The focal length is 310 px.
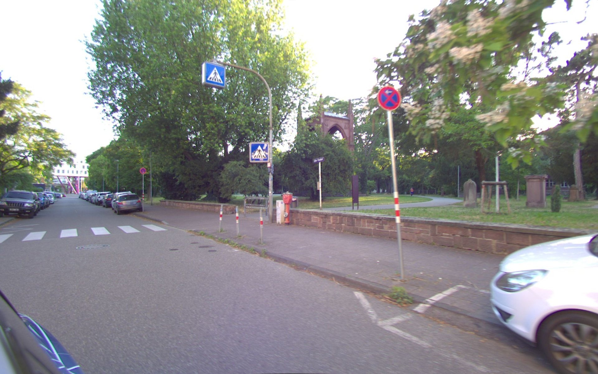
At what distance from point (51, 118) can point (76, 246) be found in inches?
1468

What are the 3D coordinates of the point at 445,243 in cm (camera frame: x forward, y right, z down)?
(732, 357, 132)

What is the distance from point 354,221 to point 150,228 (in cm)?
882

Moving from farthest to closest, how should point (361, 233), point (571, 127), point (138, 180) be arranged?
point (138, 180)
point (361, 233)
point (571, 127)

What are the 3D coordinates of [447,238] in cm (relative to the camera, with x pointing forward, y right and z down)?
(728, 359, 119)

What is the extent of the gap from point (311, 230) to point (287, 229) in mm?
917

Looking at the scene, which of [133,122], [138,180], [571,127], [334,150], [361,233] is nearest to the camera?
[571,127]

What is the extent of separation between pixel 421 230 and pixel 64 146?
44.4 meters

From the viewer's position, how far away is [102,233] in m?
11.7

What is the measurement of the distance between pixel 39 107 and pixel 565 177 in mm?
61505

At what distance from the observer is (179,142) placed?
83.8ft

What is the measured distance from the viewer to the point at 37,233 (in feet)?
40.3

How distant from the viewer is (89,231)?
1234 centimetres

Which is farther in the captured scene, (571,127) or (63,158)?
(63,158)

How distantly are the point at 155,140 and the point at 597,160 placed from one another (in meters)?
44.3

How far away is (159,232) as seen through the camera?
12037 millimetres

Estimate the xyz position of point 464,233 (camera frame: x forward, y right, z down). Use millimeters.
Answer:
(7014, 3831, 1054)

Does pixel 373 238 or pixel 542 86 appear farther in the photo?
pixel 373 238

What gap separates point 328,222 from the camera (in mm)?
10581

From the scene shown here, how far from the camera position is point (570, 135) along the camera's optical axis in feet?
77.2

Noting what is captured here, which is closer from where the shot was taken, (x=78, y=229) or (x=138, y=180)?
(x=78, y=229)

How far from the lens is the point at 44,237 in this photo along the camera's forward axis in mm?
10780

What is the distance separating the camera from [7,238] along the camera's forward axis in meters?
10.9
